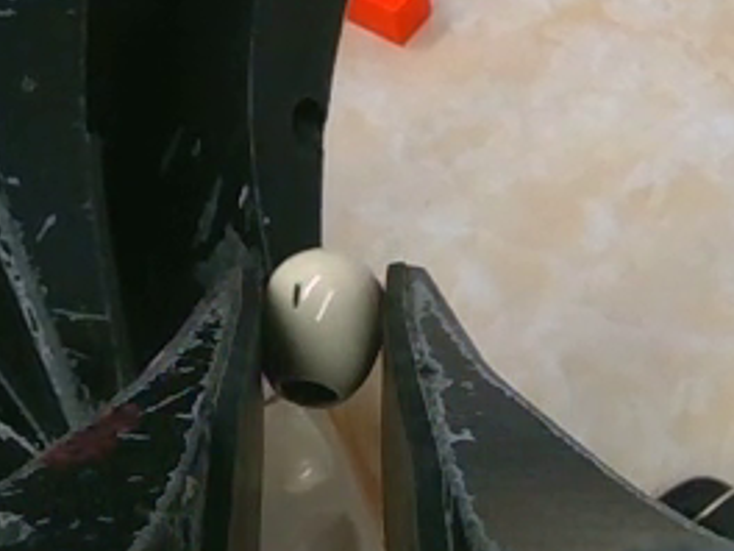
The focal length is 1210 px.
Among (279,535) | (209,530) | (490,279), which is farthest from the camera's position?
(490,279)

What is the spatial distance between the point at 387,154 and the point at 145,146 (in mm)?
333

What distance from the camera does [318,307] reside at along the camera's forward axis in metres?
0.138

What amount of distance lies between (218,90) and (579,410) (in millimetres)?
304

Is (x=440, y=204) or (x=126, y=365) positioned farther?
(x=440, y=204)

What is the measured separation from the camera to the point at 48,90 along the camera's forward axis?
0.154m

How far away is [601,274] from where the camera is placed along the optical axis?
0.485 metres

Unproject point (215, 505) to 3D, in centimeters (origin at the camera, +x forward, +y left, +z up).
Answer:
(8.6, 1.1, -1.6)

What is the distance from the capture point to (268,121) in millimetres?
181

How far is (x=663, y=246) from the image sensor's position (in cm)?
48.8

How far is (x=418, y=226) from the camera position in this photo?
19.91 inches

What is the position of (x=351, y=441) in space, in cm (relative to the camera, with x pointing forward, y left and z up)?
(16.1, 0.2, -2.1)

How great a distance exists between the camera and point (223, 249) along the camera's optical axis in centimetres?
18.4

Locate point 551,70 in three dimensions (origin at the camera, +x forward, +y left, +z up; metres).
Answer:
(0.537, -0.083, 0.093)

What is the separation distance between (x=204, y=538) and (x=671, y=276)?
42.2 cm

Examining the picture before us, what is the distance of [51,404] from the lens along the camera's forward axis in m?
0.159

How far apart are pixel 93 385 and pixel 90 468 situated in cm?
6.9

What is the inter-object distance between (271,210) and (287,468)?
43 millimetres

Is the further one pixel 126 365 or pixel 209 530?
pixel 126 365

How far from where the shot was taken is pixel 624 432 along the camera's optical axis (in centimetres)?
45.3

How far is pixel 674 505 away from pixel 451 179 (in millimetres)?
167

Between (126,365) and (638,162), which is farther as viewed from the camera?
(638,162)

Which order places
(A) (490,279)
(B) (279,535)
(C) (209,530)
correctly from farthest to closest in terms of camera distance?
(A) (490,279), (B) (279,535), (C) (209,530)
